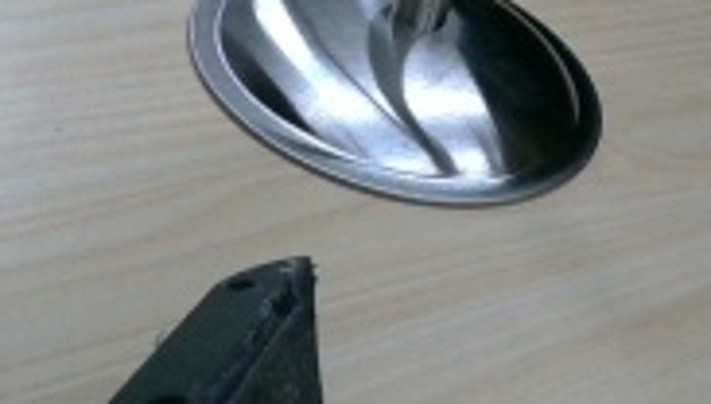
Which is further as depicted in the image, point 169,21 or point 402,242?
point 169,21

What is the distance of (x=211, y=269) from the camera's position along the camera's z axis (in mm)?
217

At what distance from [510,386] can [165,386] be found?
5.80 inches

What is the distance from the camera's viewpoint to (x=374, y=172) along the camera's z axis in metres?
0.25

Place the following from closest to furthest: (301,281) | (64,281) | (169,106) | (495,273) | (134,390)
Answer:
1. (134,390)
2. (301,281)
3. (64,281)
4. (495,273)
5. (169,106)

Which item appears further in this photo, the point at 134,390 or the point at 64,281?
the point at 64,281

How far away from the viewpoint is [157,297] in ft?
0.68

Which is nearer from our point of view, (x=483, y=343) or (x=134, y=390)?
(x=134, y=390)

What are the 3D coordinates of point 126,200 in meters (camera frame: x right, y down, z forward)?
(-0.057, 0.000, 0.229)

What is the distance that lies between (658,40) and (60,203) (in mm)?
260

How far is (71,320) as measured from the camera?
19.9cm

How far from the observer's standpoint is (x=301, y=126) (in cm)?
26.0

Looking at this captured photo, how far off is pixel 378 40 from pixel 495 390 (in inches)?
5.58

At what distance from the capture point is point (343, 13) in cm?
30.8

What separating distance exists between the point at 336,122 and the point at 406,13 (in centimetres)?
5.4

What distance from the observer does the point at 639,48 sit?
35.6cm

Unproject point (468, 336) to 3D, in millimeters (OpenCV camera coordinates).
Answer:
(30, 35, 217)

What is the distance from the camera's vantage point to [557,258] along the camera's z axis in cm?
24.6

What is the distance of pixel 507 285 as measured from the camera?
0.23 m

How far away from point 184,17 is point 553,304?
6.15 inches

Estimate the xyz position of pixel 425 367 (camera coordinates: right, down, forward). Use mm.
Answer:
(18, 41, 206)

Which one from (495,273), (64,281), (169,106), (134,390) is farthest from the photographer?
(169,106)

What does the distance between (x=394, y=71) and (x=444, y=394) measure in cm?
12.6
